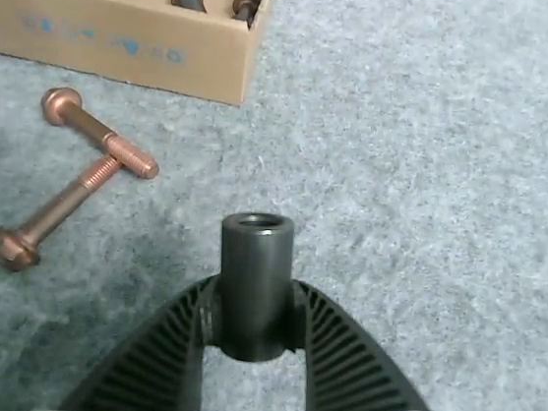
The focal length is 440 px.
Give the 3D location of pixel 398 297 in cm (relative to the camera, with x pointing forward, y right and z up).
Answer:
(19.7, 5.6, -4.1)

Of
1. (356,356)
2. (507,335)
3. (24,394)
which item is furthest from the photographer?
(507,335)

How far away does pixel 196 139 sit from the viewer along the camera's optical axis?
0.773 ft

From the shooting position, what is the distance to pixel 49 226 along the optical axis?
0.627 ft

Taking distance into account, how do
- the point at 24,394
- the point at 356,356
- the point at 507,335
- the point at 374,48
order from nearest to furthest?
the point at 356,356, the point at 24,394, the point at 507,335, the point at 374,48

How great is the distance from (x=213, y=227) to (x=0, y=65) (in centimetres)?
15.8

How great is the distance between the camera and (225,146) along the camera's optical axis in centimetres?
23.5

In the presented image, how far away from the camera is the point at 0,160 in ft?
0.698

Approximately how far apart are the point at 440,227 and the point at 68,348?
17.5cm

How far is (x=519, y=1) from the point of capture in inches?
14.29

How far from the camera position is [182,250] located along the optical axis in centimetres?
19.7

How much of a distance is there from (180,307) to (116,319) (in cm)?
8.1

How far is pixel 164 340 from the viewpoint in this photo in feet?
0.319

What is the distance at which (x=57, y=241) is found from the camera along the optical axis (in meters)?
0.193

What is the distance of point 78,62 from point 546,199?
0.877ft

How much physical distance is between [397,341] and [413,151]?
0.367 ft

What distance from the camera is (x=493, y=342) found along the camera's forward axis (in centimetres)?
19.0

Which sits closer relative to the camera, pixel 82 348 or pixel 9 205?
pixel 82 348

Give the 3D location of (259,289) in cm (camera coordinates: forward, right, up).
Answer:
(11.1, -0.4, -2.1)

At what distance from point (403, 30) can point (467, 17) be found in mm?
62

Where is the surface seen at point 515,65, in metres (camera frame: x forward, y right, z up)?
(0.310, 0.169, 0.098)

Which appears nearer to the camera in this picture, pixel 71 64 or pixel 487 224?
pixel 487 224
